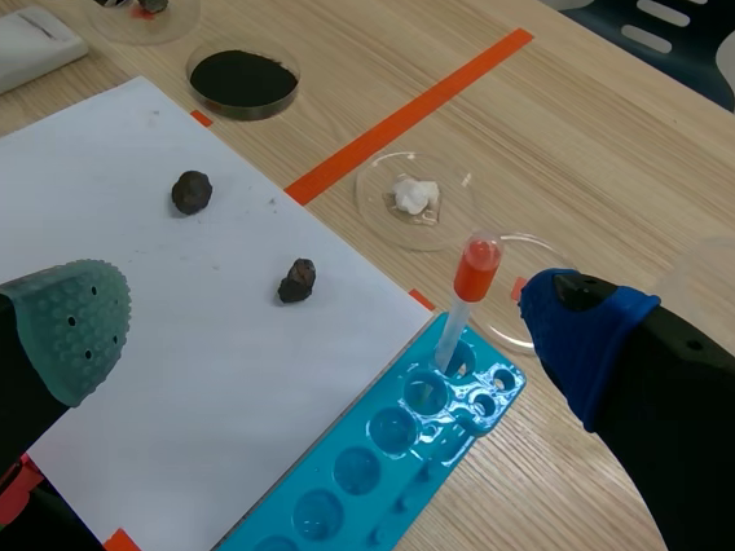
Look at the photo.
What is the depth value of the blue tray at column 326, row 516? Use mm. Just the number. 255
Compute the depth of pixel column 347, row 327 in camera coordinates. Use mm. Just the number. 317
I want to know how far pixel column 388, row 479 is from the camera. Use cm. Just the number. 26.6
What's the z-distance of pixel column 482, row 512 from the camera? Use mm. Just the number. 272
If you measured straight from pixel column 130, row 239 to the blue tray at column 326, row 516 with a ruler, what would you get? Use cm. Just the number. 20.8
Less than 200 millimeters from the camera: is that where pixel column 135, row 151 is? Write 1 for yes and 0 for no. 0
